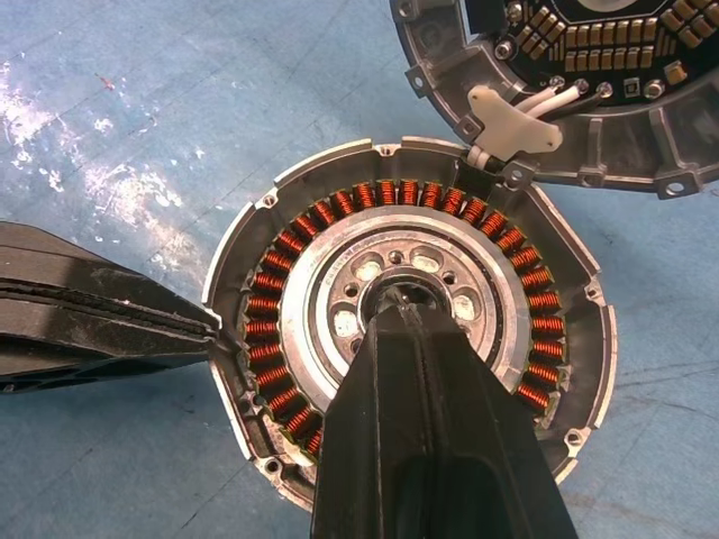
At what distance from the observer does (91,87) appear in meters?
0.163

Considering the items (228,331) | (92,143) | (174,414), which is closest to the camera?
(228,331)

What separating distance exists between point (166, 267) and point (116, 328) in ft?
0.188

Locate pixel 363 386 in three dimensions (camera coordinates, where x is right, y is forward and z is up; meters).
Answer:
(0.001, 0.069, -0.018)

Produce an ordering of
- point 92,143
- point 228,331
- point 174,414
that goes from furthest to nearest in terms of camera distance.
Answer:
point 92,143
point 174,414
point 228,331

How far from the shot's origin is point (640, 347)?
0.444 feet

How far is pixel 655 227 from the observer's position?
0.495ft

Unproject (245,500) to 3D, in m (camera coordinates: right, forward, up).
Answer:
(-0.029, 0.117, -0.062)

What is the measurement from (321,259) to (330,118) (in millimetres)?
76

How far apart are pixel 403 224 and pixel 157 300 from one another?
6.3cm

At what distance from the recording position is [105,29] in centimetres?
17.4

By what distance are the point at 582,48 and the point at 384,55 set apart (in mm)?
100

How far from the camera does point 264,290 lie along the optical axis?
0.113 meters

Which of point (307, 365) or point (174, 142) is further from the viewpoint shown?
point (174, 142)

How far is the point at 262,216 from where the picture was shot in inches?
4.56

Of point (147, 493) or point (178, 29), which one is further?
point (178, 29)

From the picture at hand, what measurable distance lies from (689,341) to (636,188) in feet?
0.215

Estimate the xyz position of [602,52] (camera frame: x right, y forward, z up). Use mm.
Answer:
(52, 93, 45)

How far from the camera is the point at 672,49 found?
8.7cm

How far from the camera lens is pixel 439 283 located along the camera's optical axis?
11.2cm

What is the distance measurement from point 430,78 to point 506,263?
0.051 meters

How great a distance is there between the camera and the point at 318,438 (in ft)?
0.328
